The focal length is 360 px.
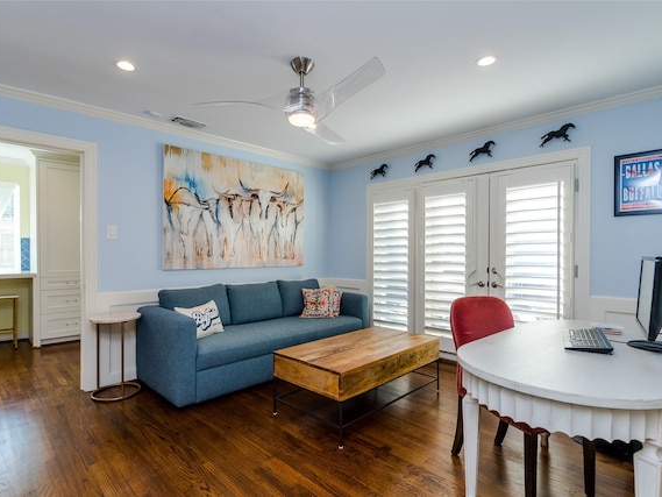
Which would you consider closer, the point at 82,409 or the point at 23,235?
the point at 82,409

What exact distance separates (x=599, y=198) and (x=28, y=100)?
4770 millimetres

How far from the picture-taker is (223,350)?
9.45 feet

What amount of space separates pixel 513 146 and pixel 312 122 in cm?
230

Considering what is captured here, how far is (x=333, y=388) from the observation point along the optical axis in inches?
88.8

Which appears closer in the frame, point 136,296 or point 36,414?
point 36,414

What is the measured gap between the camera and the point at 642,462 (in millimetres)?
1178

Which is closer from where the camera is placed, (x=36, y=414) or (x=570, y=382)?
(x=570, y=382)

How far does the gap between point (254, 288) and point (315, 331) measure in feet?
2.92

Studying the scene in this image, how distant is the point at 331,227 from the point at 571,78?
10.8 ft

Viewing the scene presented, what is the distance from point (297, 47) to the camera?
7.11 ft

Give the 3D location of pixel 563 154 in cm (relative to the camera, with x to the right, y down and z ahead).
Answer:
(210, -85, 330)

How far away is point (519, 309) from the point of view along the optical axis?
348cm

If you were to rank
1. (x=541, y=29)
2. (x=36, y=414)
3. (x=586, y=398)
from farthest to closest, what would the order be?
1. (x=36, y=414)
2. (x=541, y=29)
3. (x=586, y=398)

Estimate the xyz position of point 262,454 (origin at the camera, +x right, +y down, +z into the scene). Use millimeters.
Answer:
(-417, 1242, 2128)

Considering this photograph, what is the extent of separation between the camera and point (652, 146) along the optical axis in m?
2.89

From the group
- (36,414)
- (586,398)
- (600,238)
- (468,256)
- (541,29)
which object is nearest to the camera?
(586,398)

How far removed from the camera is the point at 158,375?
285 cm

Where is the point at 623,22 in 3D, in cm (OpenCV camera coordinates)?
(159, -123, 200)

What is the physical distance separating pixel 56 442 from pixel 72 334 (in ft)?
9.76

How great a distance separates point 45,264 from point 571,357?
548cm

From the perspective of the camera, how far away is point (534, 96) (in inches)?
116

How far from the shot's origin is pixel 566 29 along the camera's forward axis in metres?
2.06
